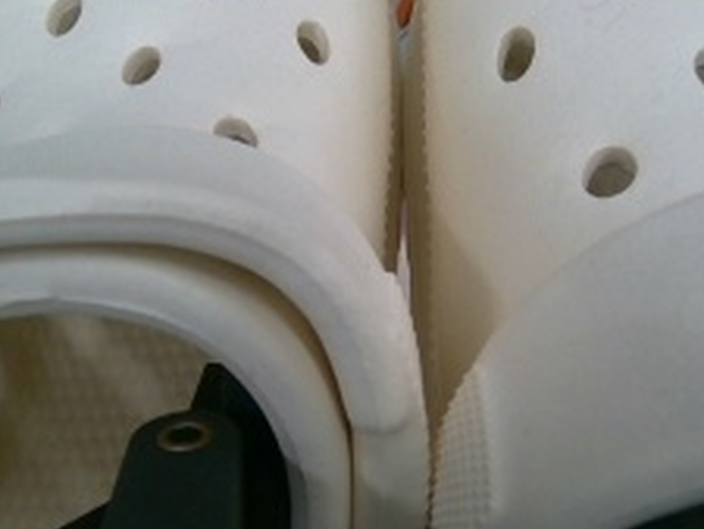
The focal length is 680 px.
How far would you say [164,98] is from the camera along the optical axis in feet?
0.274

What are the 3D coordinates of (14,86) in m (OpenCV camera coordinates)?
(-0.045, -0.024, 0.089)

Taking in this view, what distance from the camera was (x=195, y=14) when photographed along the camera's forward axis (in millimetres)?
90

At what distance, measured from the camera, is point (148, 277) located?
6.9 centimetres

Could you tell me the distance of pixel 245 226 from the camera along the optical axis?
6.8 cm

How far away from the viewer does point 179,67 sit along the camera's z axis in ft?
0.281

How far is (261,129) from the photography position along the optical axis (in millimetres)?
83

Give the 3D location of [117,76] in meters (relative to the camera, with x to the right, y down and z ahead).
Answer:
(-0.030, -0.024, 0.086)

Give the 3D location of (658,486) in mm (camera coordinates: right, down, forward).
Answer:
(26, 19, 57)

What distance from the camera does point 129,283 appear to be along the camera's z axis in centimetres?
6.9

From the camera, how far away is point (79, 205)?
0.066 metres

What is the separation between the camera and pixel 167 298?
69 millimetres
